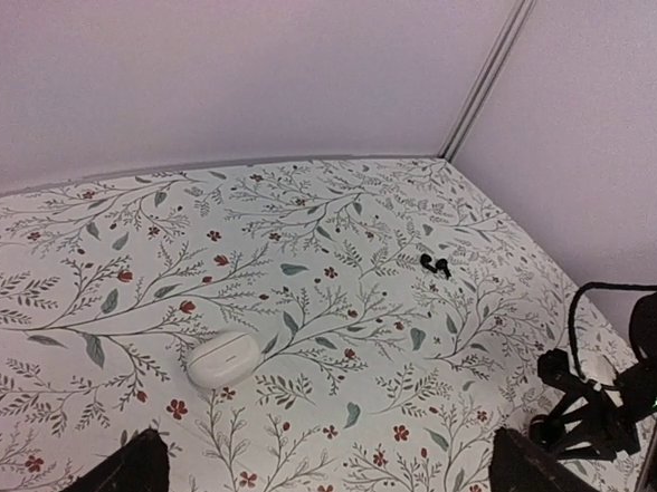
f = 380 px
**Question:** left or right to line up w/ the white pebble-shaped charging case near <228, 357>?
a. left
b. right
**Answer:** a.

**Question:** How far forward along the approach axis does the white pebble-shaped charging case near <228, 357> sit relative to the gripper's fingertips?
a. 32.5 inches
b. 14.9 inches
c. 6.8 inches
d. 3.1 inches
**Answer:** c.

